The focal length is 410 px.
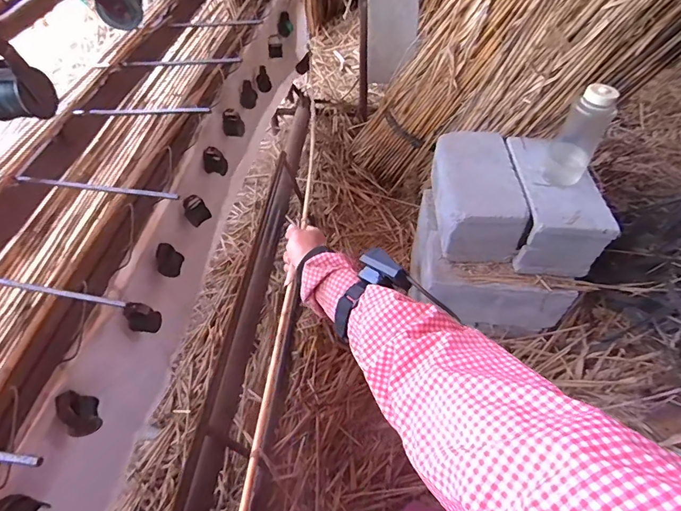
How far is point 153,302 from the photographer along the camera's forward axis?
0.911 meters

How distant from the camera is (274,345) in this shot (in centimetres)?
144.7

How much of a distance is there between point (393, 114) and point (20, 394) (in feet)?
5.226

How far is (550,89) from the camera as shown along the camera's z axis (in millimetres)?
1105

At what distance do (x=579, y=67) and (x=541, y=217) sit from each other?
392 mm

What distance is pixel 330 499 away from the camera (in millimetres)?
1190

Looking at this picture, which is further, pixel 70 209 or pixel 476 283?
pixel 476 283

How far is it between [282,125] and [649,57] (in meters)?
1.609

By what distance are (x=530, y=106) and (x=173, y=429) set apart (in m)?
1.474

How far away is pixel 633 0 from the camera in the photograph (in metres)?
0.875

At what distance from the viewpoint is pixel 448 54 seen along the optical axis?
1446mm

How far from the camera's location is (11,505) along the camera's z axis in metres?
0.548

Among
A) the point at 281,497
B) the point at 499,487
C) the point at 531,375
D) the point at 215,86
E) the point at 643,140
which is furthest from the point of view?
the point at 643,140

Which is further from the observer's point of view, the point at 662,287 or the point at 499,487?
the point at 662,287

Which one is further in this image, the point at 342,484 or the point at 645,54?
the point at 342,484

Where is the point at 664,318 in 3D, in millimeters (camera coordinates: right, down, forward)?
(948, 186, 1186)

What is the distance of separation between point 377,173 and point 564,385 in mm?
1176

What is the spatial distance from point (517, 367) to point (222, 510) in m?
1.172

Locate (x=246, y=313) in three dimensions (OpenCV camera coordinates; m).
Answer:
(-0.270, 0.167, 1.163)

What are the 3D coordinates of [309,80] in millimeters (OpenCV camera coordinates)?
(-198, -1133, 2624)

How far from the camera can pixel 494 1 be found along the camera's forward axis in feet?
4.273

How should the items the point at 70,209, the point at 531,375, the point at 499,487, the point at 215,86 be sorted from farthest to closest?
the point at 215,86
the point at 70,209
the point at 531,375
the point at 499,487

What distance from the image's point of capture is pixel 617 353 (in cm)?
121.7
